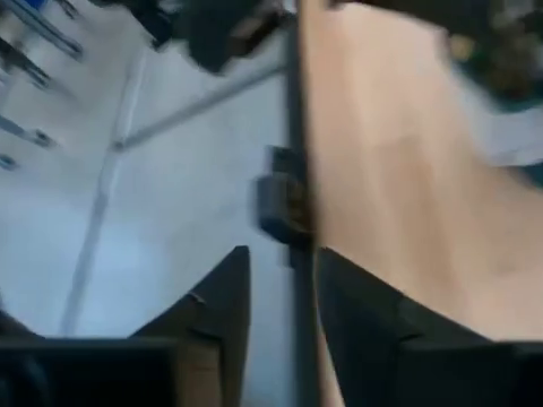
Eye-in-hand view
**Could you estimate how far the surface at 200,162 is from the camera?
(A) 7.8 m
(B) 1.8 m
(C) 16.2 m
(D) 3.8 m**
B

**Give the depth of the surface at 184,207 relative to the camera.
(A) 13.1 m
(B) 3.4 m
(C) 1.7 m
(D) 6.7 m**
C

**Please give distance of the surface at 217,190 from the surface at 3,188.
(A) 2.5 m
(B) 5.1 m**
A

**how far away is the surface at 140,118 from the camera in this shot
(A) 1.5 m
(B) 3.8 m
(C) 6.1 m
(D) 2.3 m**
D

